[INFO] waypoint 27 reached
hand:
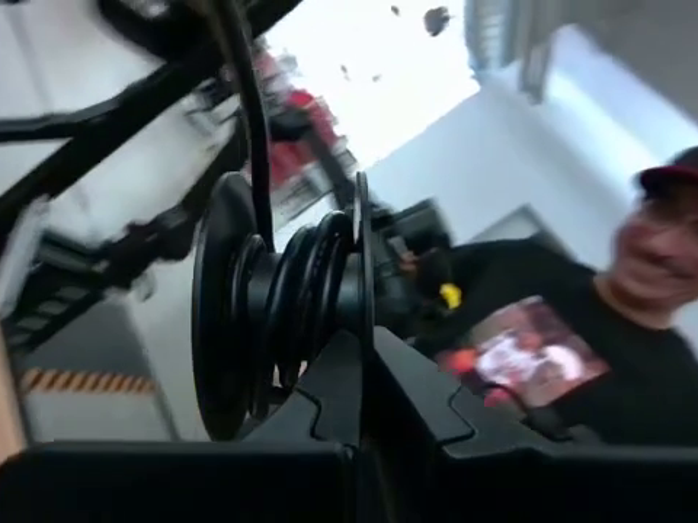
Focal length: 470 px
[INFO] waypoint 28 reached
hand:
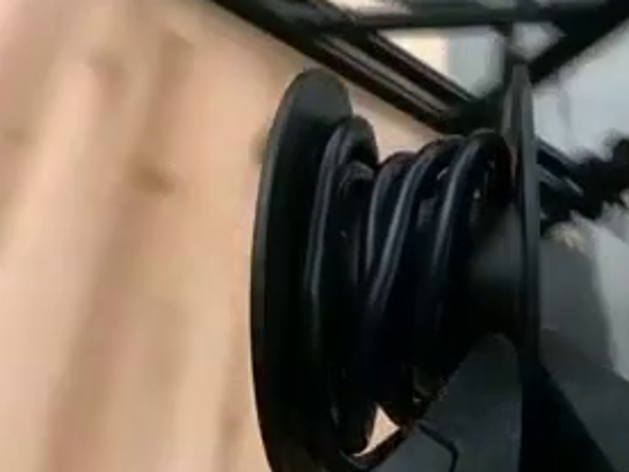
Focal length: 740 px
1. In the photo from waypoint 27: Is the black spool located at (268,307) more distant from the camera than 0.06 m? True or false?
True
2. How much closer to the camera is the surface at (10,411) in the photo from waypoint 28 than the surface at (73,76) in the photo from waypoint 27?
2.777 m
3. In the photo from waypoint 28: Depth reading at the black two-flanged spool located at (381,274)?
0.113 m
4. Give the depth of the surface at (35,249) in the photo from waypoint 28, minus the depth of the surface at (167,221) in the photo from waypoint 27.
-0.247 m
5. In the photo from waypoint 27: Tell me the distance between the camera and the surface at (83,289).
0.726 m
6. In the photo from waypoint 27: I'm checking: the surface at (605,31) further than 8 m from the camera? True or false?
False
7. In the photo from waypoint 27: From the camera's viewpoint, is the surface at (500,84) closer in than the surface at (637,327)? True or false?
False
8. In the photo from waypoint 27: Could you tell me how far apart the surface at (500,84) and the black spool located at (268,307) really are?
3.940 m
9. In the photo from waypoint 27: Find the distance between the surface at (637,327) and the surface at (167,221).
0.732 m
